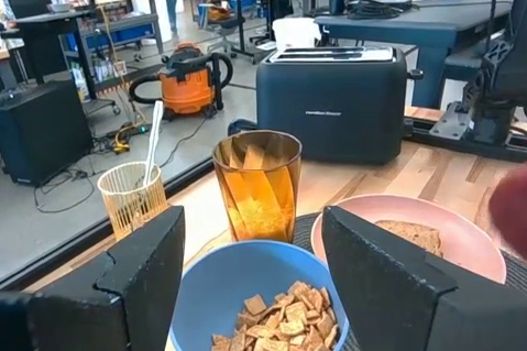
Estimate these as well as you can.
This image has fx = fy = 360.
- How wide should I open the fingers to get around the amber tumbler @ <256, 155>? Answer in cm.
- 8 centimetres
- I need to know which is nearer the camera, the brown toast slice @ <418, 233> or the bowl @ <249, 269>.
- the bowl
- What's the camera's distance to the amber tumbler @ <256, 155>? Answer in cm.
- 40 centimetres
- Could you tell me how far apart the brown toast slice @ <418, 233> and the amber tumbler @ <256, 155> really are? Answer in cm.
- 23 centimetres
